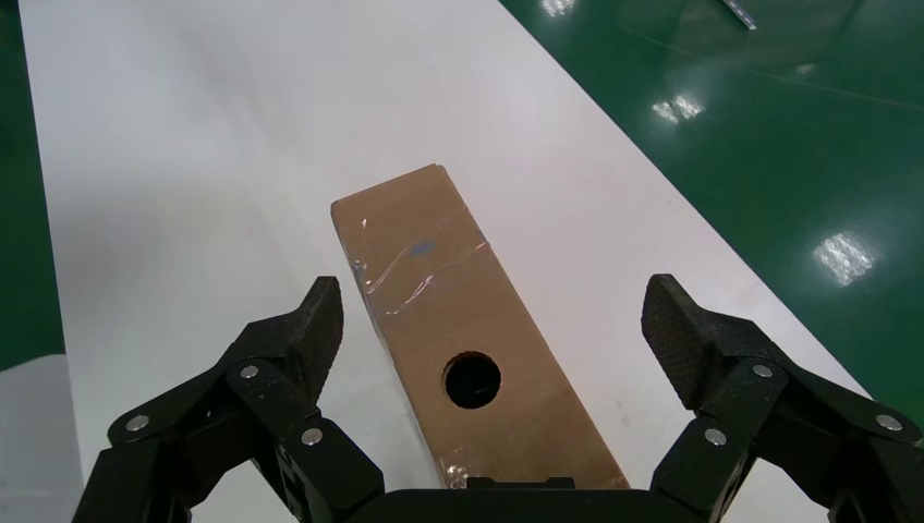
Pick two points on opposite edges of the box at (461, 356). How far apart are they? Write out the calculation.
Real span ≈ 5.0 cm
Edge pixels: (405, 389), (530, 316)
Span in pixels = √((530 - 405)² + (389 - 316)²) = 145 px
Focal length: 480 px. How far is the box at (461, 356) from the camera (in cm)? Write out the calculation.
Depth = focal length × real span / span in pixels = 480 × 5.0 / 145 = 16.6 cm
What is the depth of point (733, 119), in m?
1.343
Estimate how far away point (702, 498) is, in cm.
6.8
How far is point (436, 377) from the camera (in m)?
0.161
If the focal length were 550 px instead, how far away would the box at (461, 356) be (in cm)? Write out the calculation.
Depth = focal length × real span / span in pixels = 550 × 5.0 / 145 = 19.0 cm
